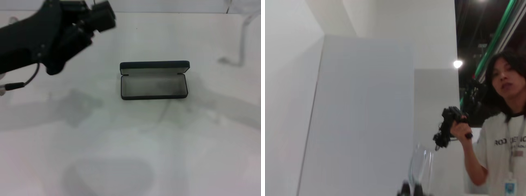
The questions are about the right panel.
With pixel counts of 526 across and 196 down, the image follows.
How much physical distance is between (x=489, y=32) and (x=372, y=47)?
3890 mm

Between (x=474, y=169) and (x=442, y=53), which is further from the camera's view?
(x=442, y=53)

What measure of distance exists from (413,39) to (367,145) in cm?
147.3

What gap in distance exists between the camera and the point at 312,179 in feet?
2.82

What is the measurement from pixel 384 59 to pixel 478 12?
347.2cm

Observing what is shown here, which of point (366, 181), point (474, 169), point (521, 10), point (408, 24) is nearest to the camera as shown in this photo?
point (366, 181)

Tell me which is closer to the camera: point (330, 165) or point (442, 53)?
point (330, 165)

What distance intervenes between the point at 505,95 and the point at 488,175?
34.7 cm

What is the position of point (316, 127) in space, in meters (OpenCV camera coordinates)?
(-0.284, 0.106, 0.928)

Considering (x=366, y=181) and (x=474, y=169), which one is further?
(x=474, y=169)

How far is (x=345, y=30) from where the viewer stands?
1.45 metres

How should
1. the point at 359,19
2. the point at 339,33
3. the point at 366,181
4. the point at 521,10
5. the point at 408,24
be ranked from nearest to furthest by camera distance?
the point at 366,181 < the point at 339,33 < the point at 359,19 < the point at 408,24 < the point at 521,10

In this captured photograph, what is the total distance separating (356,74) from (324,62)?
5.77 inches

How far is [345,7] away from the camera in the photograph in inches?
56.82

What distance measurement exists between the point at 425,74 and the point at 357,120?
1.22 metres

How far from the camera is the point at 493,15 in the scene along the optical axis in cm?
399.6

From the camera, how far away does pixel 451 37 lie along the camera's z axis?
214.8 cm

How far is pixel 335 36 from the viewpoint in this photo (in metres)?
1.07

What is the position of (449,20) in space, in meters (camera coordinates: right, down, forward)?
(0.504, -0.689, 2.209)

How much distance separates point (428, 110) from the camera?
194.5 cm

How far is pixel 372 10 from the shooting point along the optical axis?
2.12 meters

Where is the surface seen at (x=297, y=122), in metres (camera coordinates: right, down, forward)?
(-0.323, 0.079, 0.850)

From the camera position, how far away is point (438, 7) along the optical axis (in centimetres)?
227.2
